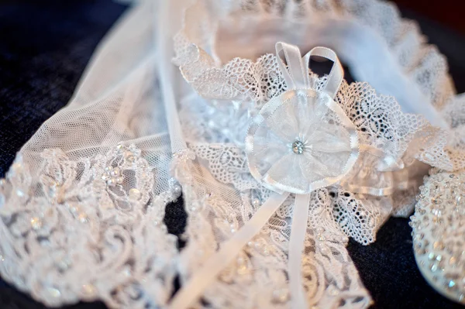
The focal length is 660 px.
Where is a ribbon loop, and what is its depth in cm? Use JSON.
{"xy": [302, 67], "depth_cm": 23.8}
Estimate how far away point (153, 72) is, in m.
0.290
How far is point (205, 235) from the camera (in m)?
0.217
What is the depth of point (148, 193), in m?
0.234
